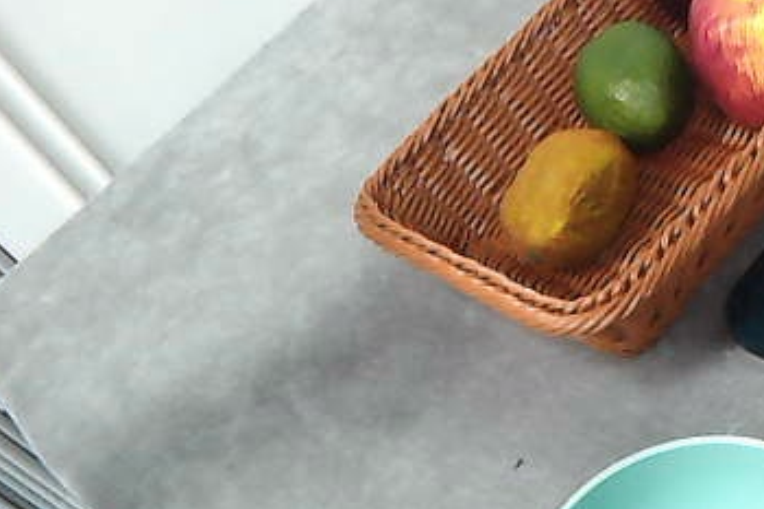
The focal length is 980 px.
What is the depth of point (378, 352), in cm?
52.0
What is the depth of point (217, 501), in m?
0.501
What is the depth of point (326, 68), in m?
0.729
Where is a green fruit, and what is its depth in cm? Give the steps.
Pixel: (634, 79)
Edges: (591, 41), (679, 129)
Size in the image = sqrt((679 - 591)^2 + (129 - 41)^2) = 124 px
Physical size ≈ 6.4 cm
Depth = focal length * physical size / size in the image = 980 * 6.4 / 124 = 50.6 cm
